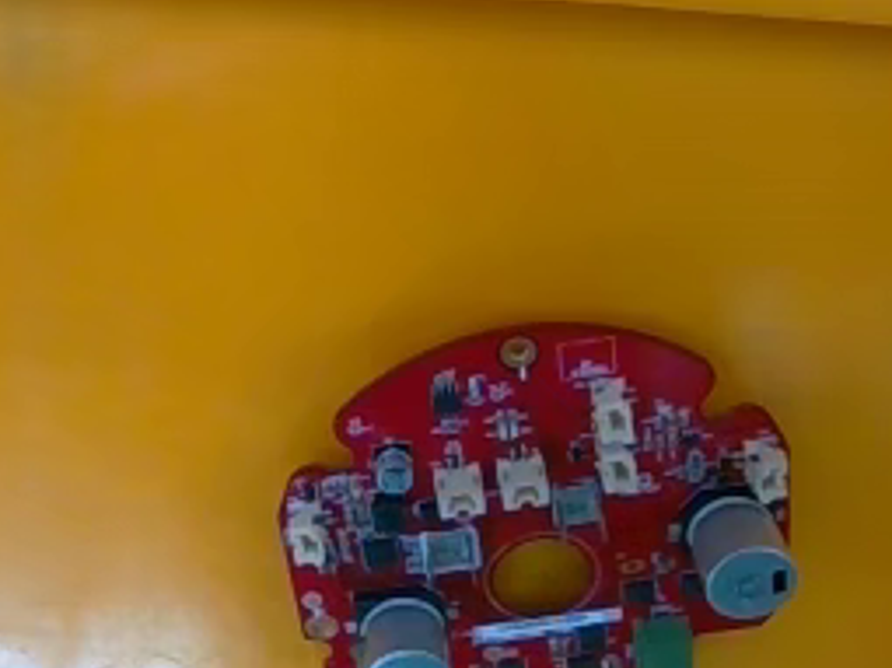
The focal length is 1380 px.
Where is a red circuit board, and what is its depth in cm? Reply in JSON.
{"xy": [617, 442], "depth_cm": 23.9}
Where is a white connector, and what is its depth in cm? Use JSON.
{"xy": [526, 480], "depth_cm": 24.3}
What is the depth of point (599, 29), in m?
0.231
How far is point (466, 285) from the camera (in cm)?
24.6
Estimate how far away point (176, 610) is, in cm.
26.7
